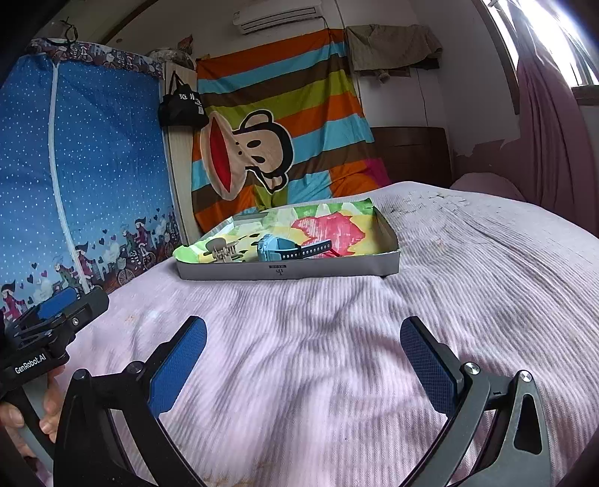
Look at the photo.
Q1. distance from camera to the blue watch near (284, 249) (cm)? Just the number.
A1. 34.4

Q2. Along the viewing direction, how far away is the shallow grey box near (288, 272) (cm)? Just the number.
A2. 30.5

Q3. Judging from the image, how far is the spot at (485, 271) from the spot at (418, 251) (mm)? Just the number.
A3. 118

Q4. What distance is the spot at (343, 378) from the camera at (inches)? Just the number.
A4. 6.3

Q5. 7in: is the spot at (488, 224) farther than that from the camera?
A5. yep

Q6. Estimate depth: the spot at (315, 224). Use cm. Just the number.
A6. 48.6

